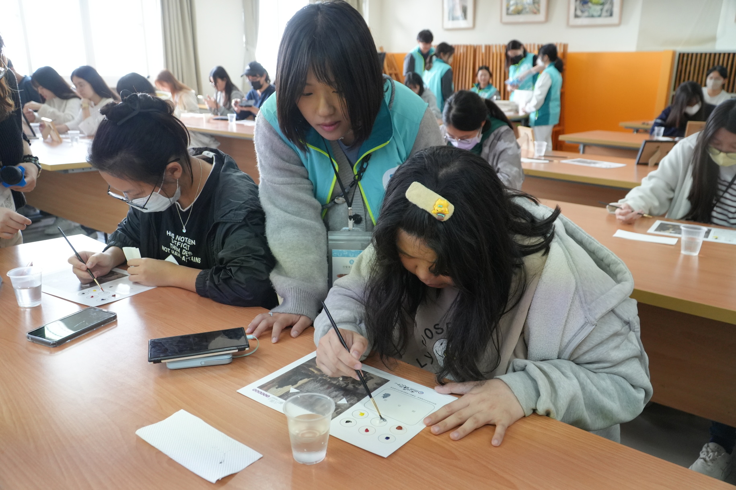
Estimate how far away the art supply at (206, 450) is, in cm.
79.7
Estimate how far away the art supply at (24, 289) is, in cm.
124.9
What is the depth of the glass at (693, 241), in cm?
163.8
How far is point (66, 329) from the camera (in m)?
1.145
